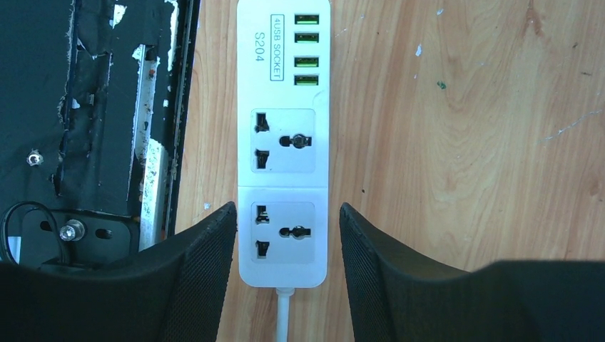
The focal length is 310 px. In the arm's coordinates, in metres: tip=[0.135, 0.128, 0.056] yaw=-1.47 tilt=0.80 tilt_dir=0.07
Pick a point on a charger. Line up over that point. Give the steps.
Charger: at (284, 26)
Spot straight below the gripper: (288, 203)
Error right in the image ≈ -0.001 m
Error up in the image ≈ 0.093 m
Image right, in the arm's axes = (cos(yaw), sin(yaw)) = (cos(-1.47), sin(-1.47)) = (0.101, -0.995)
Image up, in the arm's axes = (-sin(yaw), cos(yaw)) = (0.995, 0.101)
Move = error right × image right + error up × image up = -0.001 × (0.101, -0.995) + 0.093 × (0.995, 0.101) = (0.092, 0.010) m
New position = tip + move = (0.135, 0.128) + (0.092, 0.010) = (0.227, 0.138) m
Distance to move = √(0.092² + 0.010²) = 0.093 m
Lined up before moving (within 0.02 m)? 0.093 ≥ 0.02, so no
